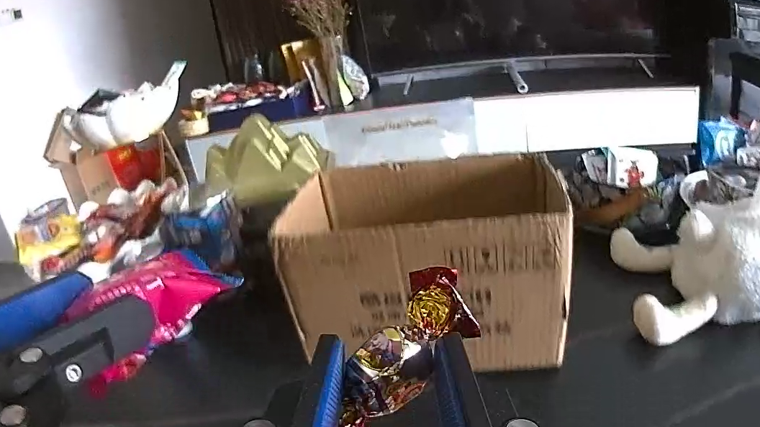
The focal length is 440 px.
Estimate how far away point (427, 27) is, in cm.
156.6
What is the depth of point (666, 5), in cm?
134.3
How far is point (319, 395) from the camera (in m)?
0.090
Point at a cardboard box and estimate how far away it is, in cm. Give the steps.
Location: (512, 278)
Edges: (275, 263), (571, 263)
Span in the image = 571 - 275 = 296 px
True span: about 22.8 cm
Depth = focal length * true span / span in the image = 440 * 22.8 / 296 = 33.9 cm
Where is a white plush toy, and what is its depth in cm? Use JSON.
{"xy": [748, 265], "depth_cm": 31.1}
